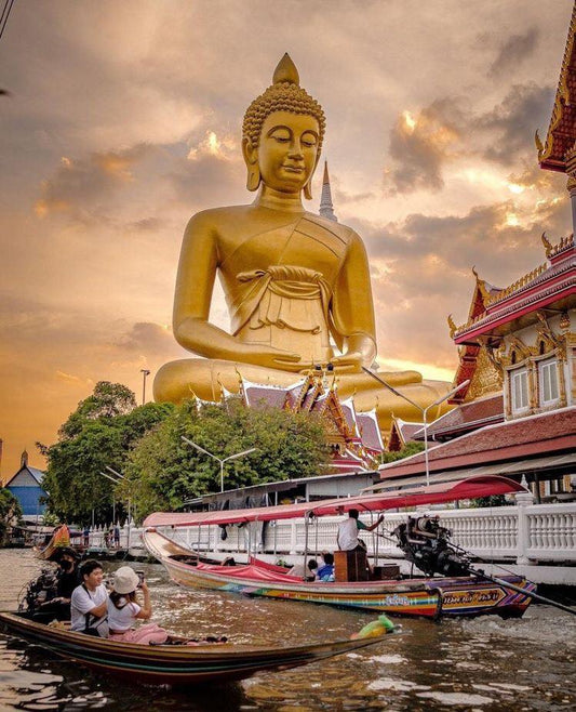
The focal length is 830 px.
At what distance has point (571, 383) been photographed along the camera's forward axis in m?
16.8

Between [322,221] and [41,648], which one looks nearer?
[41,648]

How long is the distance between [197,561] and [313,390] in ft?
52.8

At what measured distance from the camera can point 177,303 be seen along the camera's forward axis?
128 ft

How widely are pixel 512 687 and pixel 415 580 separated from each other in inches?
167

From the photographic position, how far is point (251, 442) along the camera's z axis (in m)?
28.5

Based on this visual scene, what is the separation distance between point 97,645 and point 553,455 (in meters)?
9.55

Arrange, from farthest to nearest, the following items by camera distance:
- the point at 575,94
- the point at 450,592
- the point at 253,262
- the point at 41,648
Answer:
the point at 253,262 → the point at 575,94 → the point at 450,592 → the point at 41,648

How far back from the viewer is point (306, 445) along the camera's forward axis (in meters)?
29.4

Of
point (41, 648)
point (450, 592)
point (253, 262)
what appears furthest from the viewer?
point (253, 262)

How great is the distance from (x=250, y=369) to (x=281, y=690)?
99.7 feet

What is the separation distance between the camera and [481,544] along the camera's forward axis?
1438 cm

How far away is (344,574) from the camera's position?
1312cm

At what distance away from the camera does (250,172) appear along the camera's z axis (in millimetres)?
40375

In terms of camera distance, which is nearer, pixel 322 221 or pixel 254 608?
pixel 254 608

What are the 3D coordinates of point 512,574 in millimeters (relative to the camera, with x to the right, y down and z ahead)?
(3437, 3330, 12625)

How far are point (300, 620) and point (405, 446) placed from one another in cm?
2206

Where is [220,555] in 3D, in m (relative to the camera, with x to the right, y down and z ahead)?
(-2.15, 6.39, 26.47)

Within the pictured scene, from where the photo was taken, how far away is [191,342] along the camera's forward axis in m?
38.4

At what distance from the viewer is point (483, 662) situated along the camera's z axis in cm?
846

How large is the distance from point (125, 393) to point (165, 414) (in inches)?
599

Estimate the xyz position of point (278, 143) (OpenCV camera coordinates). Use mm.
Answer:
(-455, -9943, 38656)

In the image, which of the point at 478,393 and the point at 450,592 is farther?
the point at 478,393
